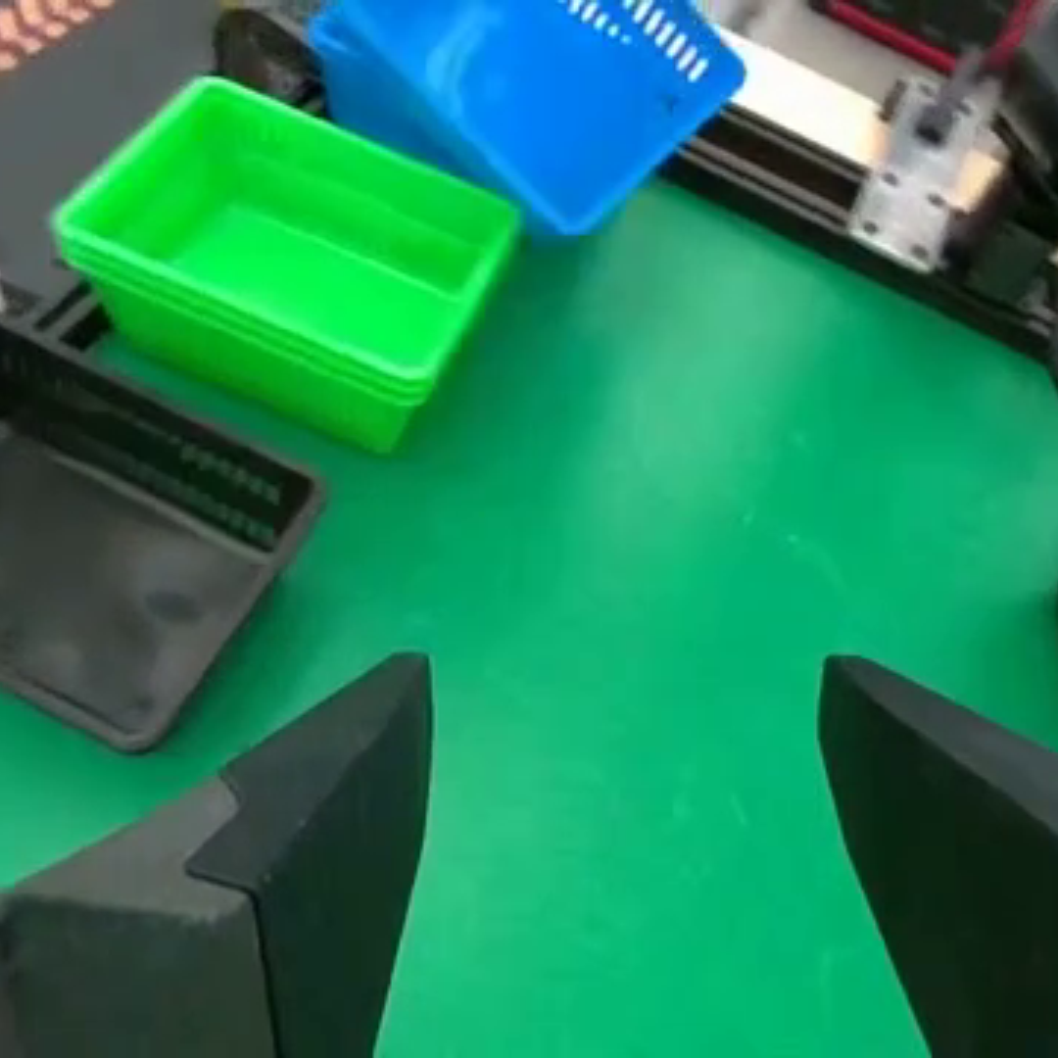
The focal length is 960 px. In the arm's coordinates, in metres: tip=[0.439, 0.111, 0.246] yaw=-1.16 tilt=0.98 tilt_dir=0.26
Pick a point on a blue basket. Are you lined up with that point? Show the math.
Blue basket: pixel (553, 89)
Where the gripper would land if lowered vertically: (407, 1022)
Error right in the picture ≈ 0.026 m
Error up in the picture ≈ 0.386 m
Picture right, in the arm's axes = (cos(yaw), sin(yaw)) = (cos(-1.16), sin(-1.16)) = (0.399, -0.917)
Picture up, in the arm's axes = (-sin(yaw), cos(yaw)) = (0.917, 0.399)
Move = error right × picture right + error up × picture up = 0.026 × (0.399, -0.917) + 0.386 × (0.917, 0.399) = (0.364, 0.130) m
New position = tip + move = (0.439, 0.111) + (0.364, 0.130) = (0.803, 0.241) m
Length of the move = √(0.364² + 0.130²) = 0.387 m
Lined up (within 0.02 m)? 0.387 ≥ 0.02, so no
